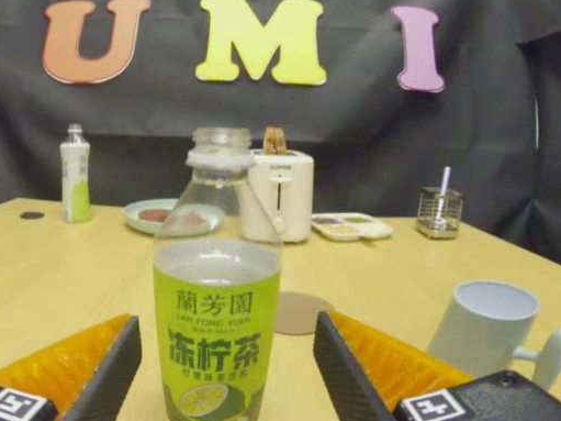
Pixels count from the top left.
[request] Is the spot at (99, 131) at less than 170 cm from the camera? (yes/no)
[reply] yes
[request] Between the spot at (152, 150) and the spot at (304, 162), what's the distance? Answer in centimetres. Number only.
[reply] 41.6
[request] In terms of depth, which comes first from the camera: the spot at (186, 135) or the spot at (304, 162)?
[reply] spot at (304, 162)
[request] Which one is farther, camera-wise: the spot at (145, 291) or the spot at (152, 150)?
[reply] spot at (152, 150)
